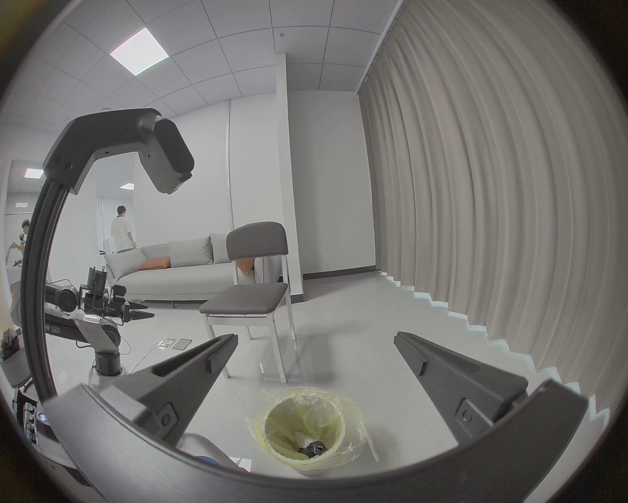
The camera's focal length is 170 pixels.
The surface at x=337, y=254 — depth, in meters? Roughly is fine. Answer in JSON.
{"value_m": 2.4}
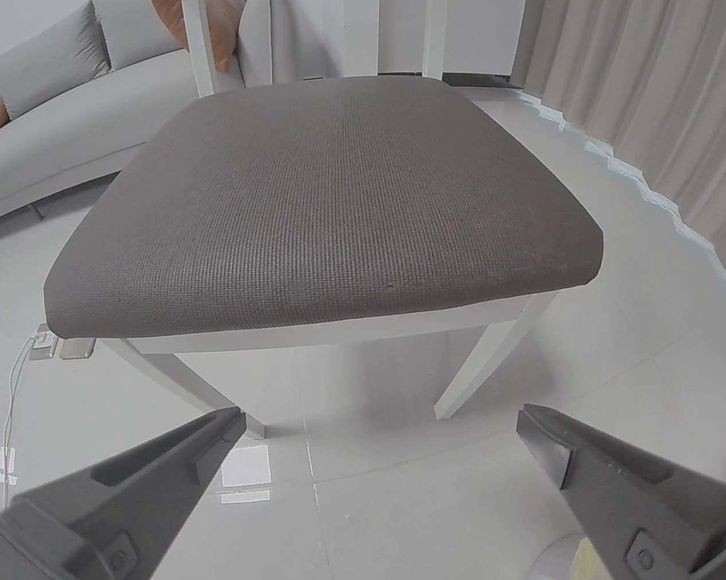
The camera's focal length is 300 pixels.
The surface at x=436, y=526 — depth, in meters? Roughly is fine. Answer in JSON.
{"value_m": 0.4}
